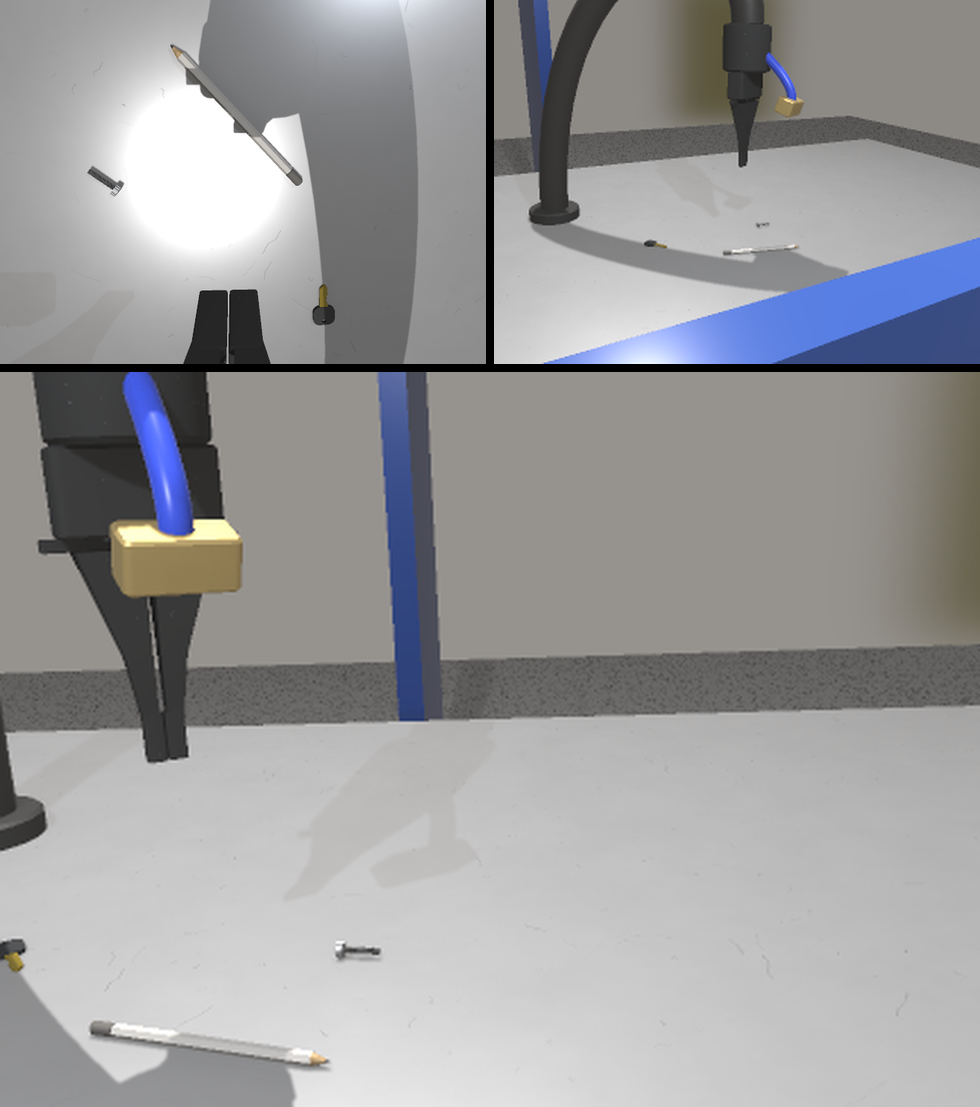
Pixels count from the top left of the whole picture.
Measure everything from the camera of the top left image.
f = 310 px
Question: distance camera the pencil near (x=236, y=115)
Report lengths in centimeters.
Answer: 21.9 centimeters

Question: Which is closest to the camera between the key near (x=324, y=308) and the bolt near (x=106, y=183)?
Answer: the bolt

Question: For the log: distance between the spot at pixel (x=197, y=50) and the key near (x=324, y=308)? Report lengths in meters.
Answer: 0.234 meters

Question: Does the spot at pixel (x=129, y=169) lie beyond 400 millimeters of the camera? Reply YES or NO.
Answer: NO

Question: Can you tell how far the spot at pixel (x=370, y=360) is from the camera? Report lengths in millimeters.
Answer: 300 millimeters

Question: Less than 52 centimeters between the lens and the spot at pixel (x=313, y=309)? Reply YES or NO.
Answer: YES

